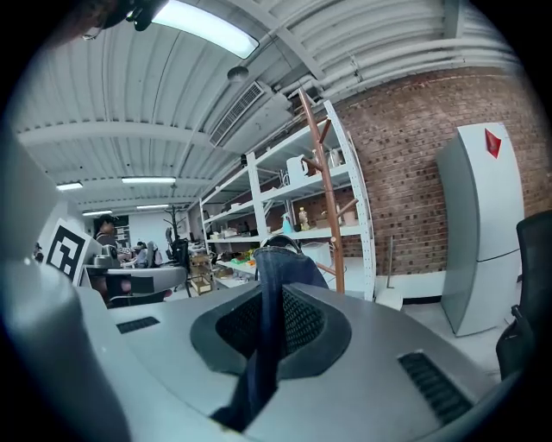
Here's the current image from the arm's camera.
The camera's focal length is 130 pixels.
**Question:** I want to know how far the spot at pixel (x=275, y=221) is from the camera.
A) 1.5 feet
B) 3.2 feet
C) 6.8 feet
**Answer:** C)

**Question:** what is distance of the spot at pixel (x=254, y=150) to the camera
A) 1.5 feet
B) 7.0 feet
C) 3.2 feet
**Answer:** B)

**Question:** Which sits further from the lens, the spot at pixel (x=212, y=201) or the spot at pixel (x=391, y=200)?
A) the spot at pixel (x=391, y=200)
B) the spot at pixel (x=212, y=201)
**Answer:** B)

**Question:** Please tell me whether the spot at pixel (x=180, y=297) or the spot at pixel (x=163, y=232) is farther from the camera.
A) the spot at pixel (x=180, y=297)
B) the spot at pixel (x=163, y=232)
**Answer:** B)

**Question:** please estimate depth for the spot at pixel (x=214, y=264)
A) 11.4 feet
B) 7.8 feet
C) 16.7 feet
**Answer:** B)

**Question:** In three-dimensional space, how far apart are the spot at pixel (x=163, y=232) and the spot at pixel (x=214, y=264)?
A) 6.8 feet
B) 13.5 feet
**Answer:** B)

